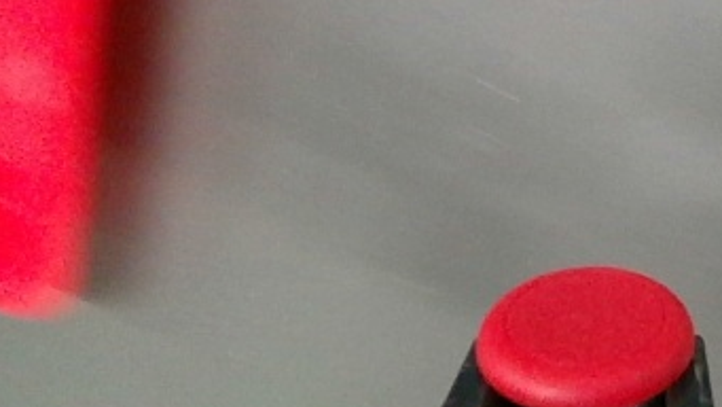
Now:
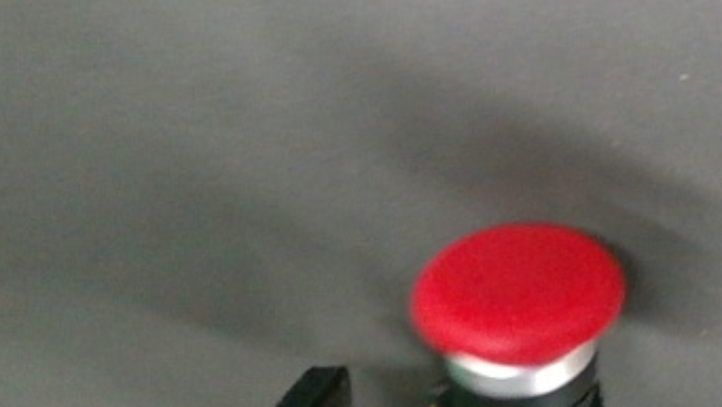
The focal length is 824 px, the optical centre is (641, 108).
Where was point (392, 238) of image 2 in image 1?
out of view
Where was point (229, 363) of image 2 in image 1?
out of view
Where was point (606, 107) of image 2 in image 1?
out of view
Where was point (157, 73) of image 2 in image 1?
out of view
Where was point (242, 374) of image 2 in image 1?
out of view
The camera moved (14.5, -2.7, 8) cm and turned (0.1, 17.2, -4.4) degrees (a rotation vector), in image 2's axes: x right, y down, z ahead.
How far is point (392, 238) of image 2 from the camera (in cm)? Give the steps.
In image 1: out of view, so can't triangulate
Depth by eye ~ 17.2 cm
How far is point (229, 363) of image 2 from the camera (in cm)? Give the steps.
In image 1: out of view, so can't triangulate
Depth by eye ~ 18.1 cm
